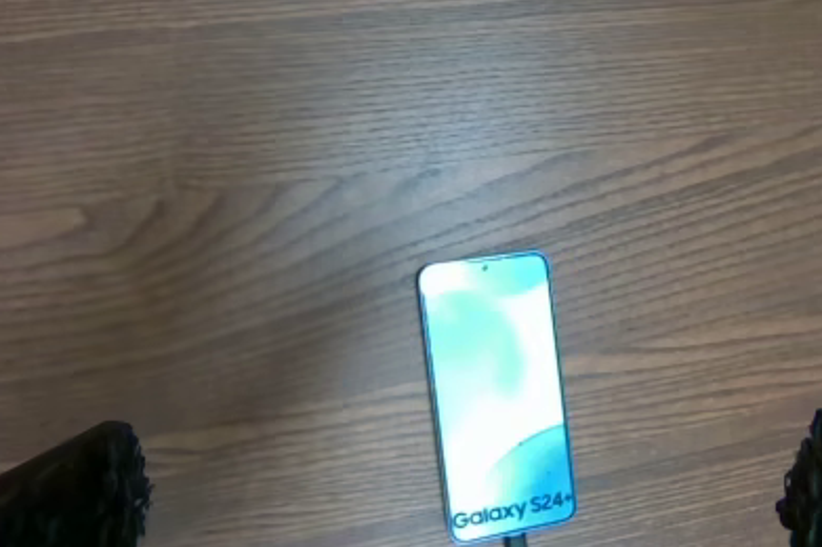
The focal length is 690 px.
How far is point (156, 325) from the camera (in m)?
0.360
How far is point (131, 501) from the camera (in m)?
0.093
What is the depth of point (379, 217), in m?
0.385
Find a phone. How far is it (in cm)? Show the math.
Pixel: (503, 436)
Opposite edges: (482, 259), (515, 533)
Apparent span = √((515 - 482)² + (533 - 259)²) = 276 px
True span ≈ 15.7 cm
Depth = focal length × true span / apparent span = 690 × 15.7 / 276 = 39.2 cm
